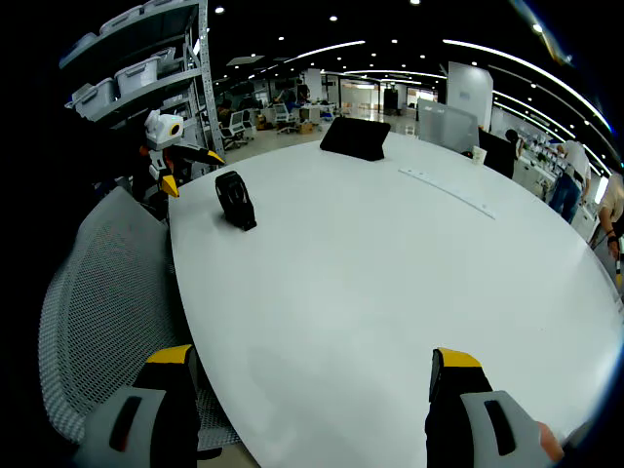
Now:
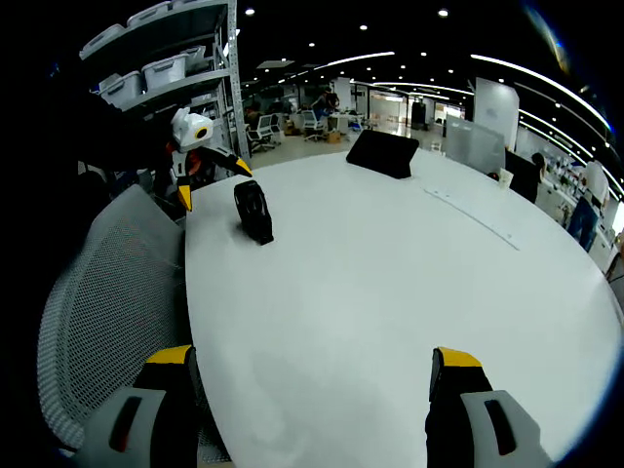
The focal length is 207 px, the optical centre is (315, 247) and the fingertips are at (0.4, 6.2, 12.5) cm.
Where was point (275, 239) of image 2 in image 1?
[258, 225]
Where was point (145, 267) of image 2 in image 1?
[136, 263]
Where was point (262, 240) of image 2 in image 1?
[246, 226]
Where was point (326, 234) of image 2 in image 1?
[306, 216]
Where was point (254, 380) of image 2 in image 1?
[253, 376]
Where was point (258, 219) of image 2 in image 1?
[241, 207]
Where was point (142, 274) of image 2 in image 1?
[134, 269]
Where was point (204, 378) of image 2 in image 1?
[205, 370]
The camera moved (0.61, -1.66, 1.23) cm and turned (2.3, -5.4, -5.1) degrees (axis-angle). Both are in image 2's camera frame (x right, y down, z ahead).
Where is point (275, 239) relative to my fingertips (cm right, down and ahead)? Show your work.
In image 1: (258, 225)
Lens distortion: small
With the camera's turn undone = (258, 225) rotated by (-2.3, 5.4, 5.1) degrees = (280, 230)
Shift in y = 230 - 239 = -9 px, too small to triangulate
Depth ≈ 32.5 cm
Right of the camera = (x - centre x) * depth / focal length = (275 - 315) * 32.5 / 207 = -6.3 cm
Down from the camera = (y - centre y) * depth / focal length = (239 - 247) * 32.5 / 207 = -1.3 cm
Offset = (right, down, depth) - fingertips = (-6.3, -1.3, 32.5) - (0.4, 6.2, 12.5) = (-6.7, -7.5, 20.0) cm
Between the fingers? no
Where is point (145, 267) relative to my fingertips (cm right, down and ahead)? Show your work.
In image 1: (136, 263)
Lens distortion: too large to triangulate
Depth ≈ 22.3 cm
Right of the camera ≈ -24.4 cm
Down from the camera ≈ 2.9 cm
Offset = (right, down, depth) - fingertips = (-24.4, 2.9, 22.3) - (0.4, 6.2, 12.5) = (-24.8, -3.3, 9.8) cm
Between the fingers? no
